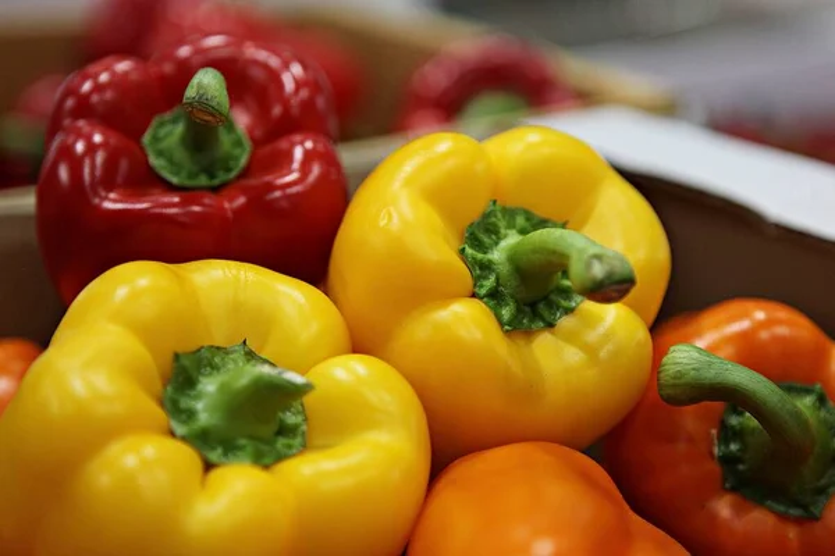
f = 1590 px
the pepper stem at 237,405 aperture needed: 3.2 cm
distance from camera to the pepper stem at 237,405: 35.4 cm
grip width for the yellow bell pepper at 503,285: 8.6 cm
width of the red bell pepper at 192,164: 7.8 cm
